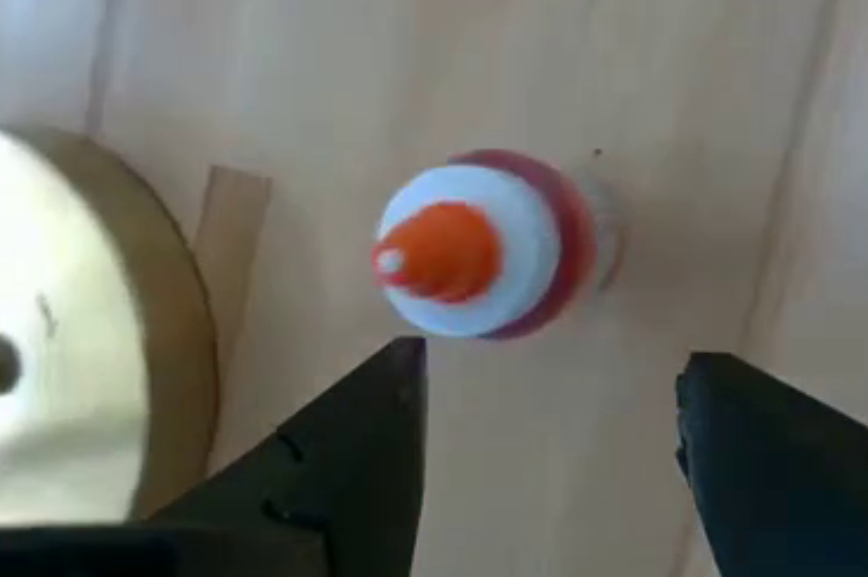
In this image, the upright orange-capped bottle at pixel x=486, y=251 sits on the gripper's left.
